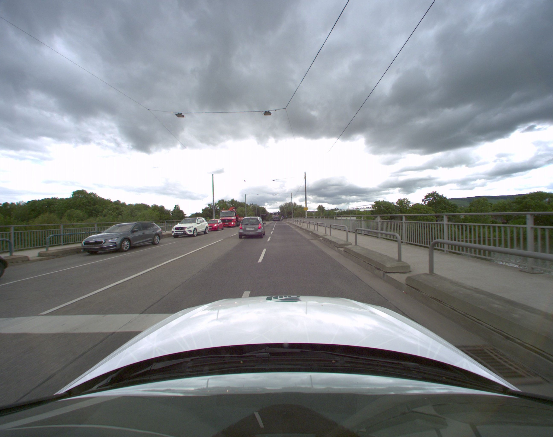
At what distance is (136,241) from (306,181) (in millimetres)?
36556

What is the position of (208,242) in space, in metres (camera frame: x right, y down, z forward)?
(-4.66, 1.61, 13.42)

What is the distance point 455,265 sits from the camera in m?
5.43

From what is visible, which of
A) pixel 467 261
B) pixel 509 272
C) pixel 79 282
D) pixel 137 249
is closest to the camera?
pixel 509 272

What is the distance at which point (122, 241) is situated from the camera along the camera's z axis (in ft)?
34.2

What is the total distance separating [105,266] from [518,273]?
11700mm

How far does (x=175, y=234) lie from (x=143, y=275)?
13105 millimetres

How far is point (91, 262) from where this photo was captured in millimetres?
7993

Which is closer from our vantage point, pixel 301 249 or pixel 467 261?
pixel 467 261

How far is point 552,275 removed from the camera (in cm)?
430

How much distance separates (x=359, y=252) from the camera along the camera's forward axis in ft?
22.4

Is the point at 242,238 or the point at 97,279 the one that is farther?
the point at 242,238

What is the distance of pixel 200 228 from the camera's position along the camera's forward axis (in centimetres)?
1979

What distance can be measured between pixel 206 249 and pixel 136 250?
13.7 ft

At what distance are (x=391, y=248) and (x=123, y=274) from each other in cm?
937

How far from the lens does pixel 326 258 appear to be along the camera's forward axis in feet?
25.2

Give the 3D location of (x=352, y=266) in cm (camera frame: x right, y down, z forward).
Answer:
(221, 150, 639)

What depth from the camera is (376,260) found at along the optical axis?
5.67 metres

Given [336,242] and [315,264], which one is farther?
[336,242]

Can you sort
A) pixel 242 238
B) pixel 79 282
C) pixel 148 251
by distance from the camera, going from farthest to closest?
1. pixel 242 238
2. pixel 148 251
3. pixel 79 282

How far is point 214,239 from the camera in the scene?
50.8ft

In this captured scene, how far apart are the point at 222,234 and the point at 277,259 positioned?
44.0 ft

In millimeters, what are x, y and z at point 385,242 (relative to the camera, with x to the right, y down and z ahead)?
(5075, 1222, 9992)
